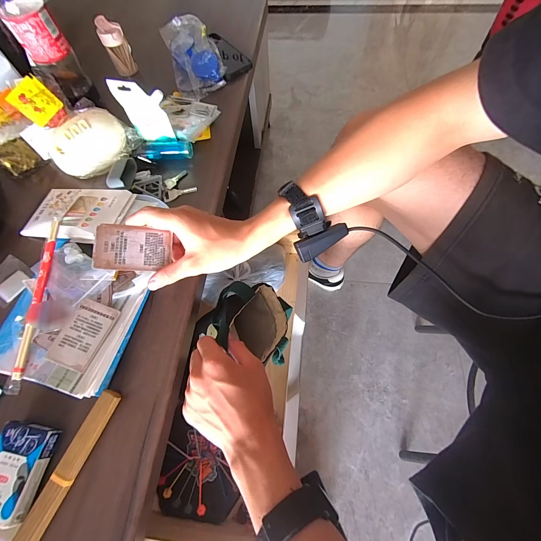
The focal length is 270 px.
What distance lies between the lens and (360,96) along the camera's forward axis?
1.202 metres

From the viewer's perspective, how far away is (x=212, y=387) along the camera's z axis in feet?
0.930

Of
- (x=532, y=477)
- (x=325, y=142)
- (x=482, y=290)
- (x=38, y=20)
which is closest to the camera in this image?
(x=532, y=477)

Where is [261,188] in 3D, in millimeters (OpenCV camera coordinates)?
(-35, -309, 1034)

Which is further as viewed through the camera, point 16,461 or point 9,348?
point 9,348

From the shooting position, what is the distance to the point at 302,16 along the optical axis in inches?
59.14

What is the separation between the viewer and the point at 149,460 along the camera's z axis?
0.319 metres

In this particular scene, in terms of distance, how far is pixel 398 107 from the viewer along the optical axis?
0.917ft

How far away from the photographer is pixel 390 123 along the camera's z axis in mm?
282

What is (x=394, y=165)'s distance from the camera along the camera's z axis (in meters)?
0.295

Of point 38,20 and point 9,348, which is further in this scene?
point 38,20

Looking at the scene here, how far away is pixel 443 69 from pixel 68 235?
1650 millimetres

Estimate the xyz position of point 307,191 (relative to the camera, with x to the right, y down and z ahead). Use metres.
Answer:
(0.042, -0.090, 0.311)

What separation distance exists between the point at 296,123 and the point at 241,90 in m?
0.612

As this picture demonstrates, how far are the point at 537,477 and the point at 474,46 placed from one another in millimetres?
1678

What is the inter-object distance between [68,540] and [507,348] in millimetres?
537

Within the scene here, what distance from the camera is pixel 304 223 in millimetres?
322

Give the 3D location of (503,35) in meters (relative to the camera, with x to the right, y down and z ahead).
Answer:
(0.179, -0.180, 0.209)

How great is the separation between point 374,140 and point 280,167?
0.806m

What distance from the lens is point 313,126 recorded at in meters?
1.144

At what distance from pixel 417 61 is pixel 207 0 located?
103.1 centimetres

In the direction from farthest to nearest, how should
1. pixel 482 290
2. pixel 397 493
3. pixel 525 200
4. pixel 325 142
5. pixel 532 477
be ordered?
pixel 325 142, pixel 397 493, pixel 482 290, pixel 525 200, pixel 532 477

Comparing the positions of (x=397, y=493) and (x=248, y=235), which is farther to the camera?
(x=397, y=493)
